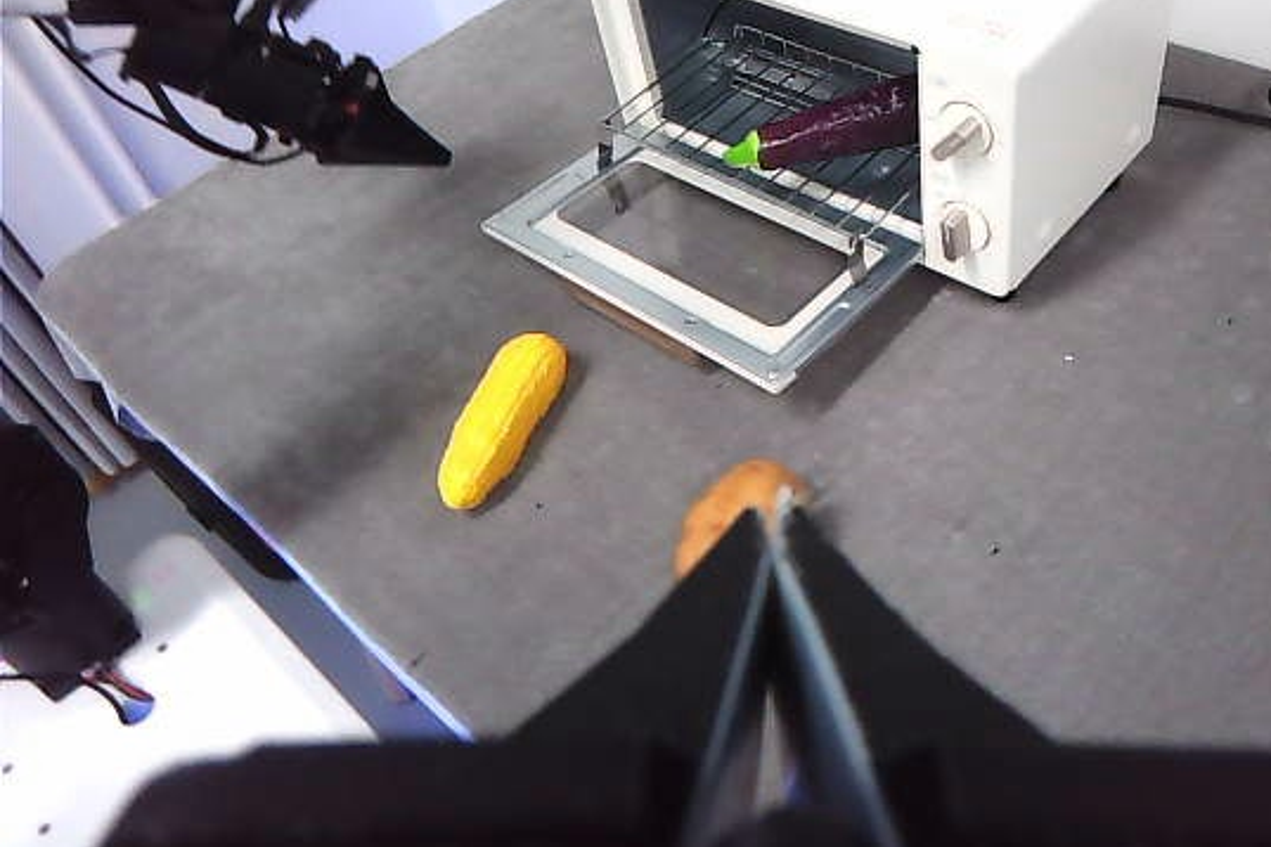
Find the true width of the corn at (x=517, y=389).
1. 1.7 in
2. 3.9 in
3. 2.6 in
1. 1.7 in
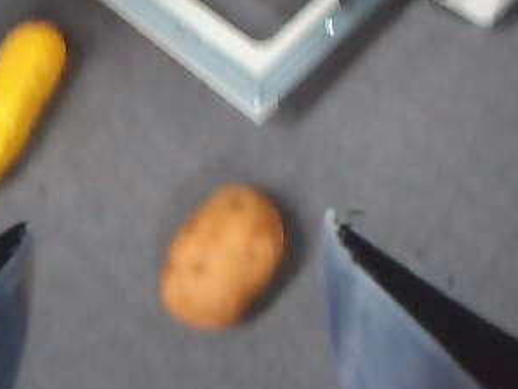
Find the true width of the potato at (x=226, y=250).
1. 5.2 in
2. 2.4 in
2. 2.4 in
